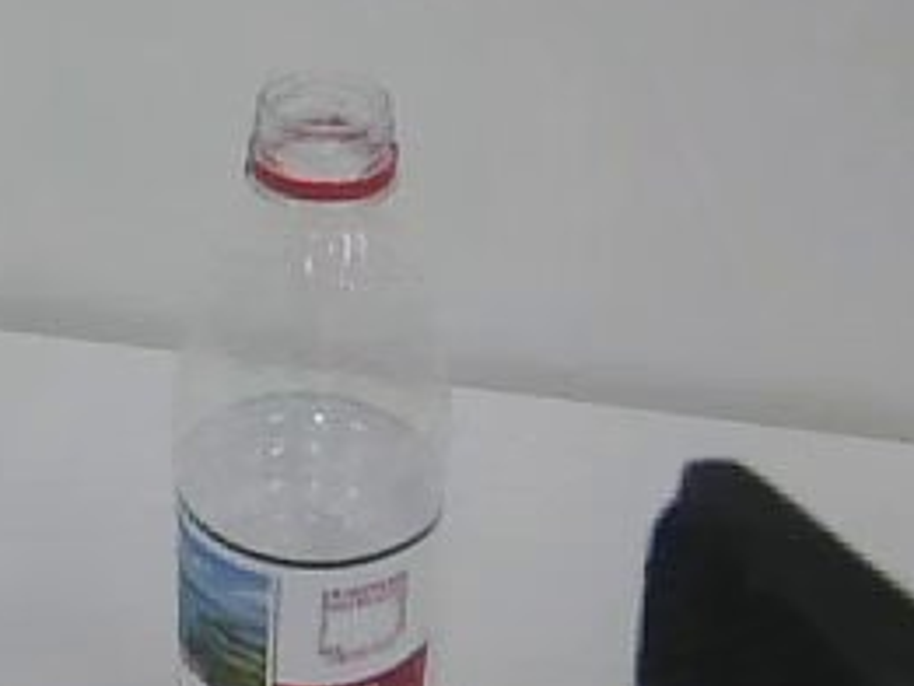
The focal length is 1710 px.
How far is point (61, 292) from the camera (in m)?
0.674
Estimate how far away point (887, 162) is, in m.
0.570
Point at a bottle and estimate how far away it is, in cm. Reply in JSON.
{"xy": [313, 393], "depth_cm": 36.7}
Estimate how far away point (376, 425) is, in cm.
36.7
